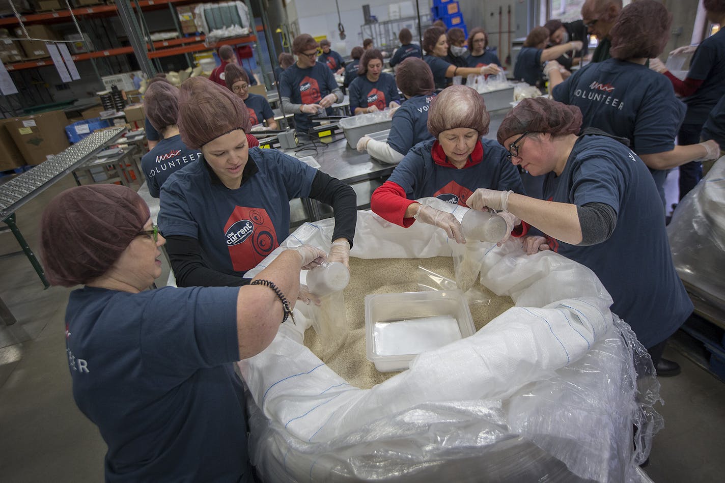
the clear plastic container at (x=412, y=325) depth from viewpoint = 1.28 m
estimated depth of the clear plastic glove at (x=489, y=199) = 1.19 m
